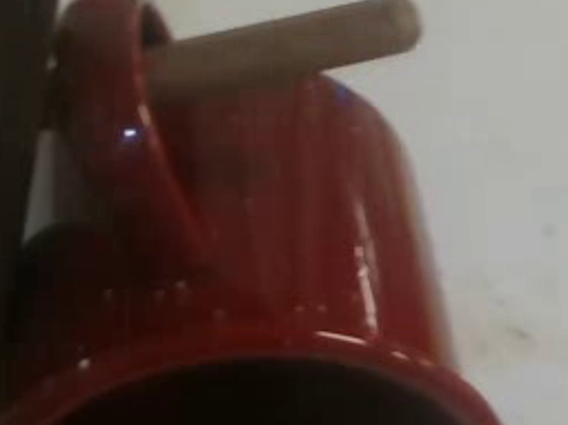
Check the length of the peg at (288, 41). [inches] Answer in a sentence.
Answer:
The actual length of the peg at (288, 41) is close to 1.8 inches.
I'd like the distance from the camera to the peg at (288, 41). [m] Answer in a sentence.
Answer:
The peg at (288, 41) has a depth from the camera of 0.220 meters.
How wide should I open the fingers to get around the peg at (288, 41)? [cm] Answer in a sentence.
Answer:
The true width of the peg at (288, 41) is 1.0 centimeters.
